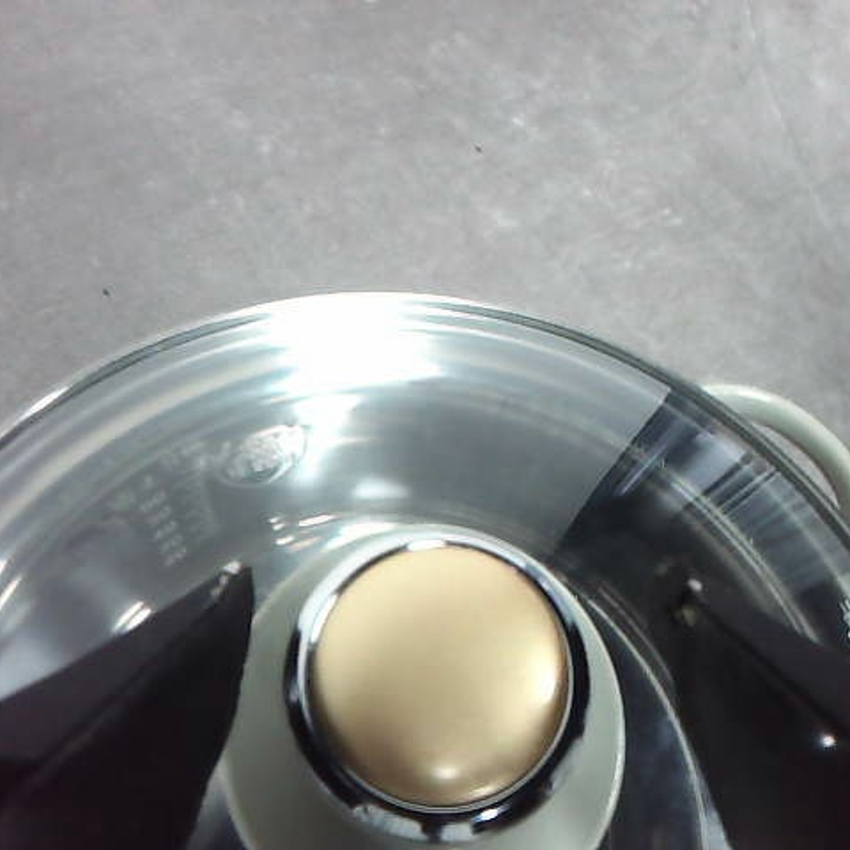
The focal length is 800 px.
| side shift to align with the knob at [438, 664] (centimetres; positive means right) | -0.2 |
